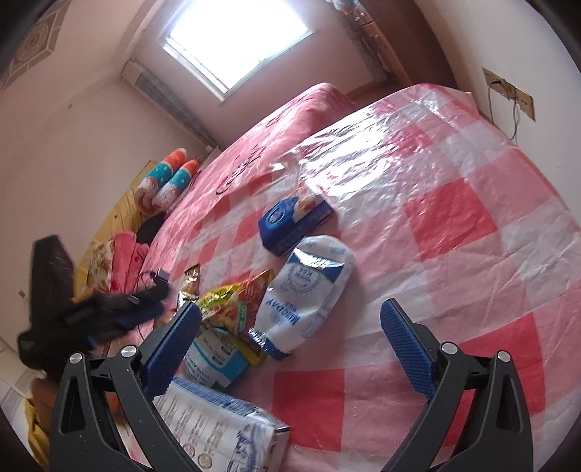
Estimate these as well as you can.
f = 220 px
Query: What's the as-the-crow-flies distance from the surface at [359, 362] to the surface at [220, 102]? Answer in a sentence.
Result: In the real scene, the surface at [359, 362] and the surface at [220, 102] are separated by 3011 millimeters, point to point.
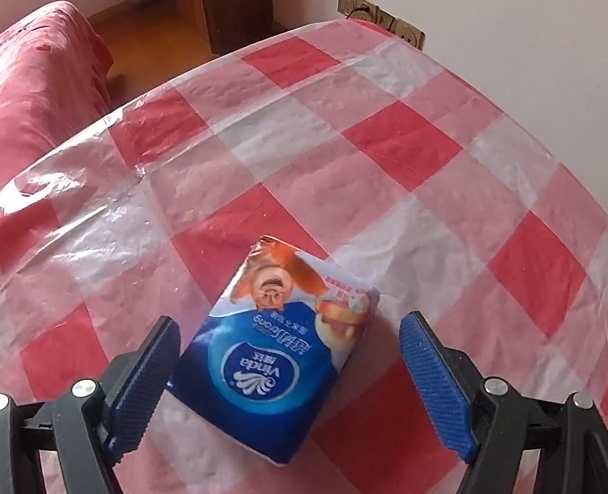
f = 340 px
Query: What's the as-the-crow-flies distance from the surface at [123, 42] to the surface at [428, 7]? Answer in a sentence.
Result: In the real scene, the surface at [123, 42] and the surface at [428, 7] are separated by 1519 millimeters, point to point.
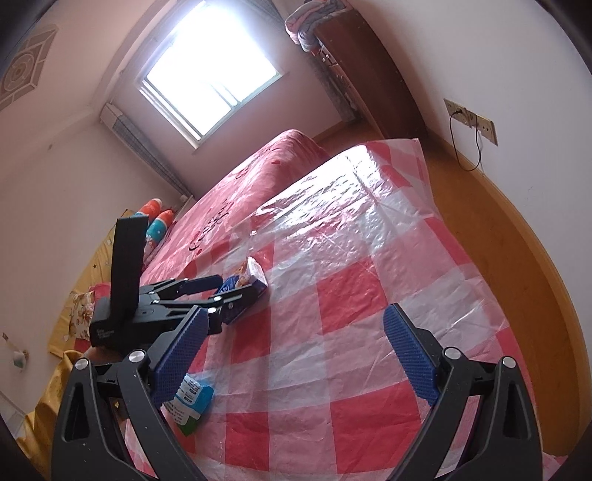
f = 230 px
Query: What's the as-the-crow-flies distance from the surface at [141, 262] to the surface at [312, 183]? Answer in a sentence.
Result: In the real scene, the surface at [141, 262] and the surface at [312, 183] are separated by 276 millimeters, point to point.
